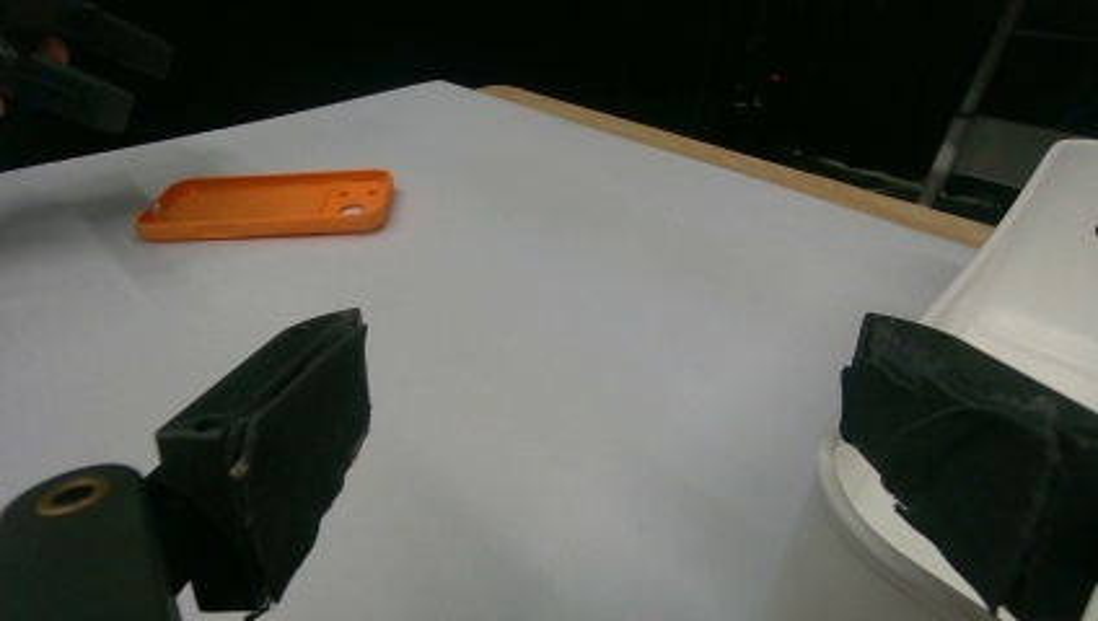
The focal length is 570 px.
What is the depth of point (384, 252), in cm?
34.1
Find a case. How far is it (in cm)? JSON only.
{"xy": [260, 205], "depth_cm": 38.5}
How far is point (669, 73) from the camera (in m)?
1.537
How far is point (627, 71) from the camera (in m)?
1.567
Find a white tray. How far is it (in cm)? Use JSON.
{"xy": [1024, 244], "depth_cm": 26.2}
